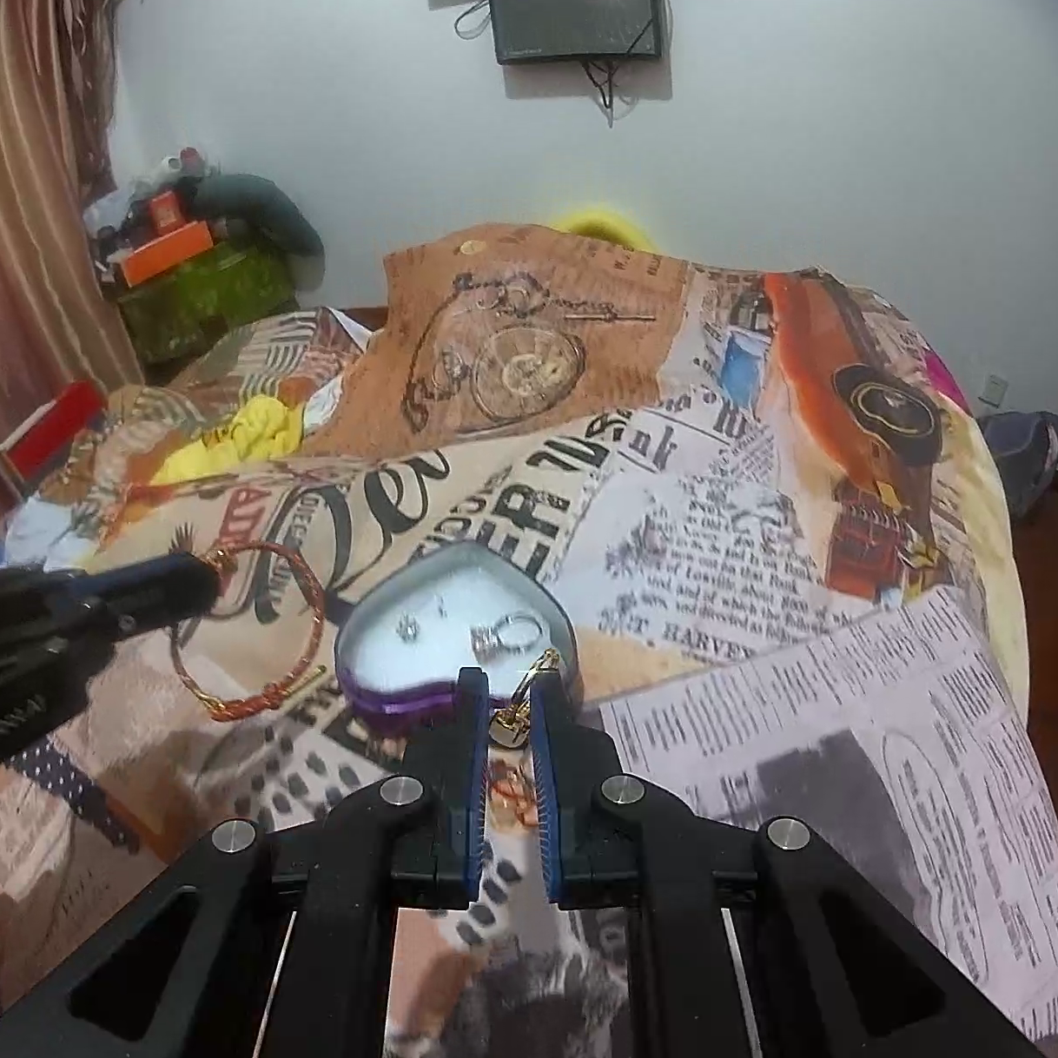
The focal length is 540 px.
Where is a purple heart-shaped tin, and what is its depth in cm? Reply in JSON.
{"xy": [454, 649], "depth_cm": 22.9}
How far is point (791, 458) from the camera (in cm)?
39.3
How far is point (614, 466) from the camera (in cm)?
35.0
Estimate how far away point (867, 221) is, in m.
0.88
